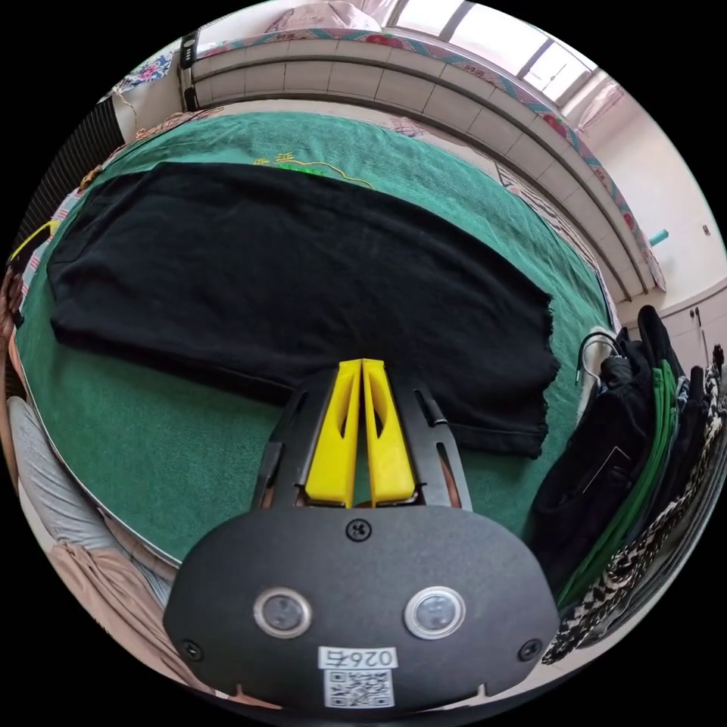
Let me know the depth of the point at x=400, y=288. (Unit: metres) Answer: 0.506 m.
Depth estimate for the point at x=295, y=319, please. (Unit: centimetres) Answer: 45.0 cm.
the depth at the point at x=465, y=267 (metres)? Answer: 0.542 m.
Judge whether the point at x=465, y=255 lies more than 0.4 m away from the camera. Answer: Yes.
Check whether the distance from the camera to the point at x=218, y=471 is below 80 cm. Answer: Yes.
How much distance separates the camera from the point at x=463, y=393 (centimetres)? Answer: 49.4 cm.
